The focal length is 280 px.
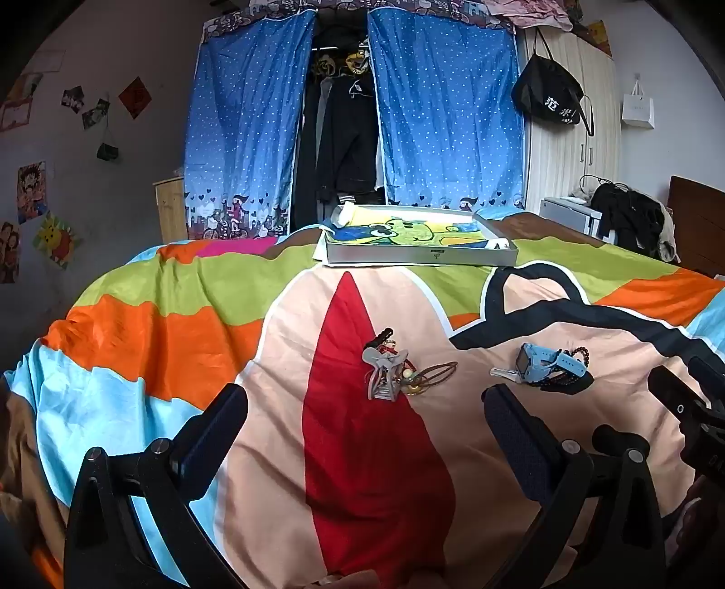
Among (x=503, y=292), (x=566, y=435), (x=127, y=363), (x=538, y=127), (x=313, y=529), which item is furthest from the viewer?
(x=538, y=127)

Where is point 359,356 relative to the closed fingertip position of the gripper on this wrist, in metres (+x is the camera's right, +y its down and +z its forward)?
(-0.006, 0.033, 0.234)

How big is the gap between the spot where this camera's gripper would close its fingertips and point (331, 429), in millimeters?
131

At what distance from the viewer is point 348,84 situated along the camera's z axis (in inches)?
37.91

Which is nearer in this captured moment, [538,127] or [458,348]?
[458,348]

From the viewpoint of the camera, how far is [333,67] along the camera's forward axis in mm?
920

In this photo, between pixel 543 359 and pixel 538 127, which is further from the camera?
pixel 538 127

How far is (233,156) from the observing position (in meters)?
1.055

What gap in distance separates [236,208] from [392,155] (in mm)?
752

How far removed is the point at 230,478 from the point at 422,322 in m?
0.325

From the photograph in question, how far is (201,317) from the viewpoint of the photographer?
0.374m

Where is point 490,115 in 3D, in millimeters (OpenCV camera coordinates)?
(540, -813, 900)

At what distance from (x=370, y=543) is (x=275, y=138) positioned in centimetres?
128.7

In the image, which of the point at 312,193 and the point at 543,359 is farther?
the point at 312,193

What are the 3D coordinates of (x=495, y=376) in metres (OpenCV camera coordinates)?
(0.171, 0.093, 0.327)

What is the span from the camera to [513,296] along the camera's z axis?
420 mm

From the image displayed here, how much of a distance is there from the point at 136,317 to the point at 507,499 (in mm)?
556

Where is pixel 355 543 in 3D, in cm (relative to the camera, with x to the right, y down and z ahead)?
(-0.6, 16.2, 13.8)

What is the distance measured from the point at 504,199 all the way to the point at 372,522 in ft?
4.051

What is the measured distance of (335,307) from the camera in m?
0.410

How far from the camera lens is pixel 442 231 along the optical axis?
1.945ft

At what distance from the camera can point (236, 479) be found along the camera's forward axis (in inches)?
6.72

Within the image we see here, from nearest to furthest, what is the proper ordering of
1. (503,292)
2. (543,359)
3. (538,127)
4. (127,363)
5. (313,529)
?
1. (313,529)
2. (127,363)
3. (543,359)
4. (503,292)
5. (538,127)

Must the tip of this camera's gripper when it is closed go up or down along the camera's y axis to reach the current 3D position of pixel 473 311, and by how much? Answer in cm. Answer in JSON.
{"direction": "up", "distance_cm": 2.6}

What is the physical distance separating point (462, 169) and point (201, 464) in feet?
4.115

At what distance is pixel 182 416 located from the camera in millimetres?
205

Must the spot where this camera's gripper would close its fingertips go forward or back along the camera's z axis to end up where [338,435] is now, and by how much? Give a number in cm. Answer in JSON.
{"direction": "forward", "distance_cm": 9.8}
